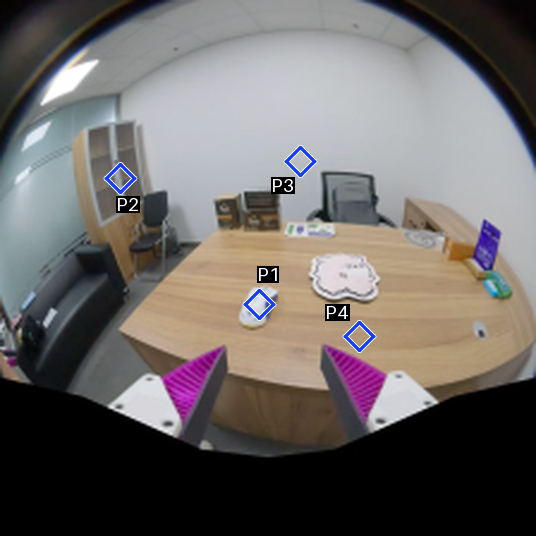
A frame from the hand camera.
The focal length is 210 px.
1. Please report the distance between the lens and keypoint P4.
approximately 38.4cm
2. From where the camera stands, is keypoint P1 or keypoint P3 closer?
keypoint P1
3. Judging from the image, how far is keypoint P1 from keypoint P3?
approximately 175.3cm
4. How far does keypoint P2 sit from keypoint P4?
approximately 279.7cm
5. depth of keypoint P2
approximately 190.3cm
